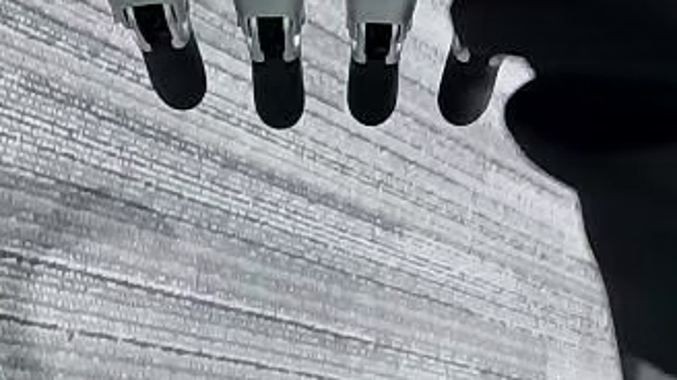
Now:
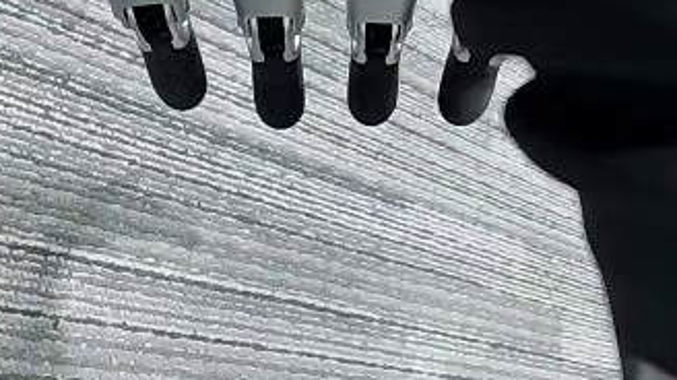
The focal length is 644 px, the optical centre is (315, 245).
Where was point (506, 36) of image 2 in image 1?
on the gripper
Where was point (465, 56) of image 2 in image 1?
on the gripper
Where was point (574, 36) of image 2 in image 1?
on the gripper
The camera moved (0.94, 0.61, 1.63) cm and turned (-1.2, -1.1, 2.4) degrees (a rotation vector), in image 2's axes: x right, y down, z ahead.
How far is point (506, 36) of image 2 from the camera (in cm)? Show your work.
Same point in image 1: it moves with the camera, so can't triangulate
Depth by eye ≈ 6.3 cm
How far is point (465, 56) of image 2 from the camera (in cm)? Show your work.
Same point in image 1: it moves with the camera, so can't triangulate
Depth by eye ≈ 17.9 cm
